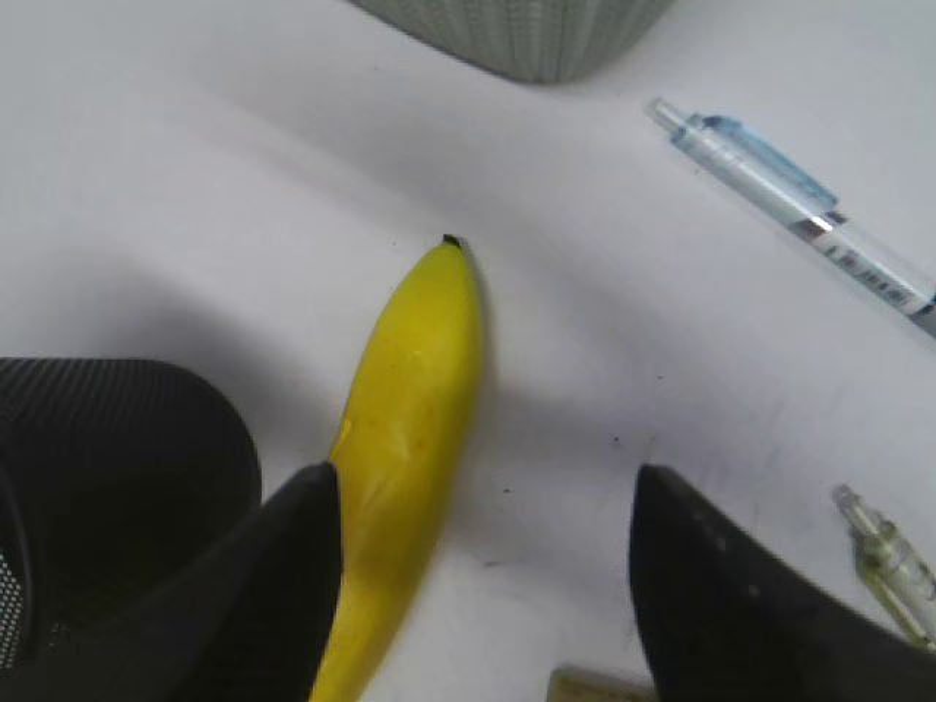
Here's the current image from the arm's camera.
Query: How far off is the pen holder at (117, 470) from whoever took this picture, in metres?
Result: Roughly 0.142 metres from the viewpoint.
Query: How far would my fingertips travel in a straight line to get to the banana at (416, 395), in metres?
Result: Close to 0.070 metres.
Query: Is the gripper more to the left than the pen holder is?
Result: No
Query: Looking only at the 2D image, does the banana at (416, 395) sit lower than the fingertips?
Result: No.
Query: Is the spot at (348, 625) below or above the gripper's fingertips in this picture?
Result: In the picture, the spot at (348, 625) is below the gripper's fingertips.
